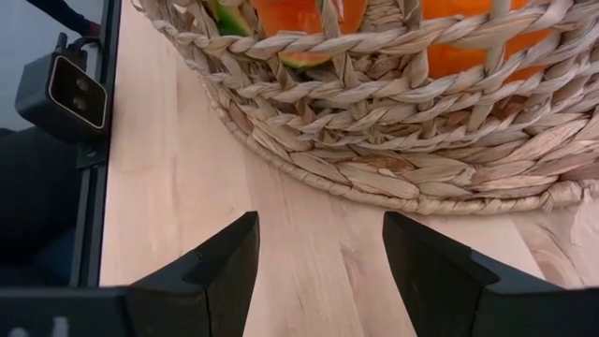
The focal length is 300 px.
(1) Quick check: how far is the spot at pixel (166, 118) from the basket at (393, 140)? A rough figure will do.
Solution: 170 millimeters.
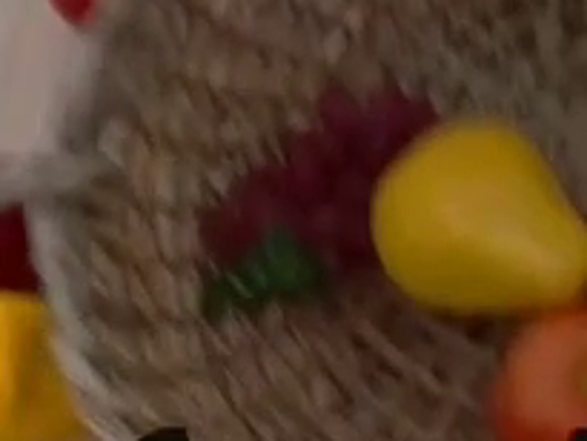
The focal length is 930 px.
(2) Quick check: how far is the spot at pixel (133, 428) from the spot at pixel (445, 342)? A rough figure will do.
Solution: 201 millimeters.
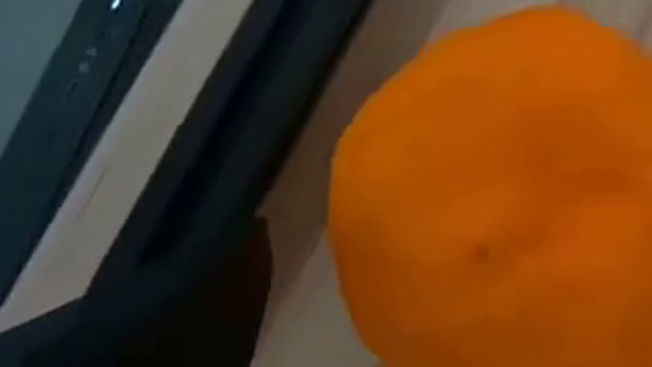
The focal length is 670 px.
(3) Quick check: how far is the spot at pixel (517, 113) from the orange at (523, 212)? A rough figure will do.
Solution: 16 millimeters.
